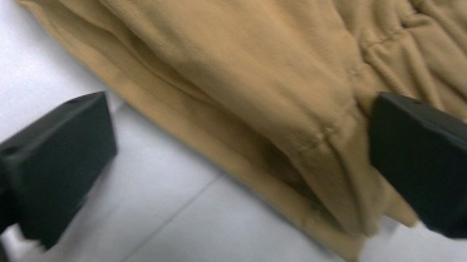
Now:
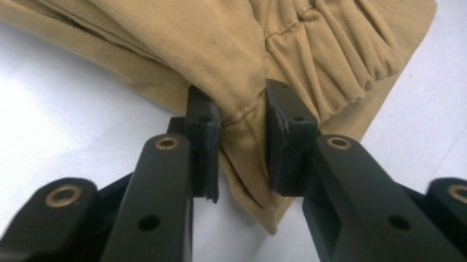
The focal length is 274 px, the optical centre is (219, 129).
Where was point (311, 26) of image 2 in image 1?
[420, 32]
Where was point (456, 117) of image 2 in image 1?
out of view
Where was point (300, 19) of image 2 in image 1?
[403, 25]
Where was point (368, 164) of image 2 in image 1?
on the gripper
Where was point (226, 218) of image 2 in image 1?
[298, 238]
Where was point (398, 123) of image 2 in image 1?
out of view
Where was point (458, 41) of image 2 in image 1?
out of view
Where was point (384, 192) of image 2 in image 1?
on the gripper
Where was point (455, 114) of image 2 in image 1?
out of view
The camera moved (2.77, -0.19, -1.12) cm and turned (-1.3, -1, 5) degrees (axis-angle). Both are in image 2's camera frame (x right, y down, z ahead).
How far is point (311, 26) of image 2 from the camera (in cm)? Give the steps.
Same point in image 1: (420, 32)
Lens distortion: small
With the camera's turn undone = (420, 32) rotated by (1.3, 1, -5) degrees = (420, 6)
Parallax in x = 420 - 311 = 109 px
Pixels from centre = 420 - 219 = 201 px
Depth = (focal length * move right - pixels from centre * move ahead) / parallax = (274 * 2.77 - 201 * (-1.12)) / 109 = (758.98 - (-225.12)) / 109 = 984.1 / 109 = 9.0 cm
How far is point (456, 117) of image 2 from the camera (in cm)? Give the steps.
Same point in image 1: out of view, so can't triangulate
Depth by eye ~ 12.9 cm
